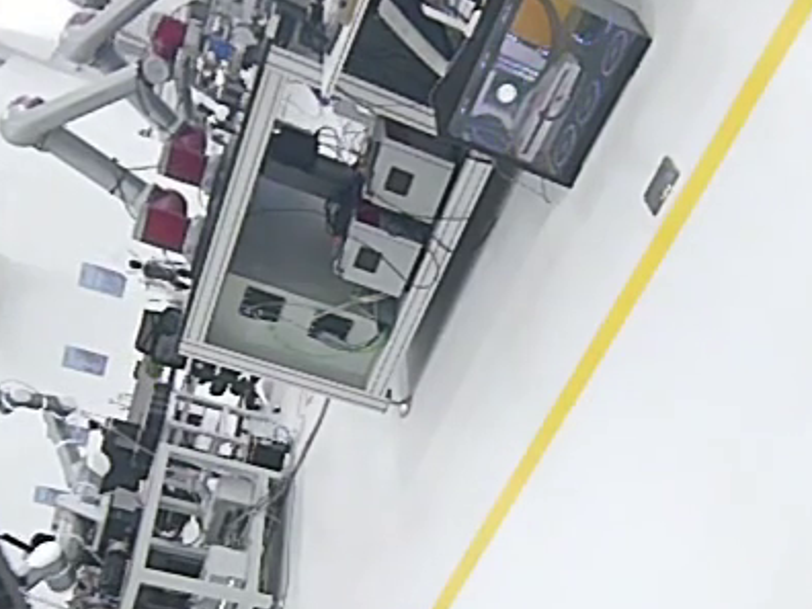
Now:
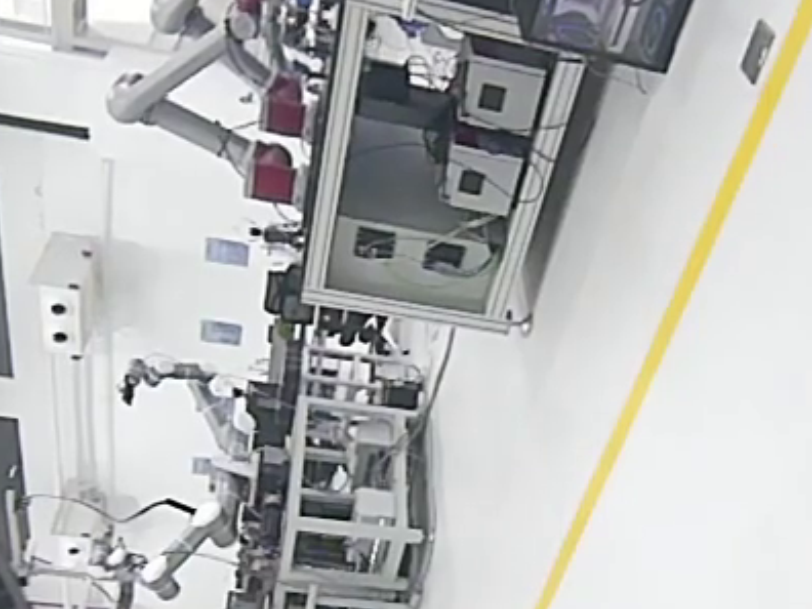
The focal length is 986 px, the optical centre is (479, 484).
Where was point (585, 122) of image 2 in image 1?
[486, 220]
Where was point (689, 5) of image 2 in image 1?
[600, 129]
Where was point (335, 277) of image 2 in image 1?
[216, 333]
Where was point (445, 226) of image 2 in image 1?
[336, 298]
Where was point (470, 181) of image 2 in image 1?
[366, 258]
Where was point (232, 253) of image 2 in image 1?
[108, 282]
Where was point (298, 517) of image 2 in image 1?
[143, 568]
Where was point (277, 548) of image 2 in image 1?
[117, 598]
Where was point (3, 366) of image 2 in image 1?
out of view
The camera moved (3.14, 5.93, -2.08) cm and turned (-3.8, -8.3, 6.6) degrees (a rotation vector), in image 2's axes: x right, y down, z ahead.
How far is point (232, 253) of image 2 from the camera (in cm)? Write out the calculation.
Same point in image 1: (108, 282)
Lens distortion: small
With the camera's turn undone = (108, 282) rotated by (3.8, 8.3, -6.6) degrees = (236, 258)
Shift in y = 258 - 253 = 5 px, too small to triangulate
Depth by eye: about 914.0 cm
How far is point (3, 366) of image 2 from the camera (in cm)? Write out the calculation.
Same point in image 1: out of view, so can't triangulate
Depth by eye: about 943.5 cm
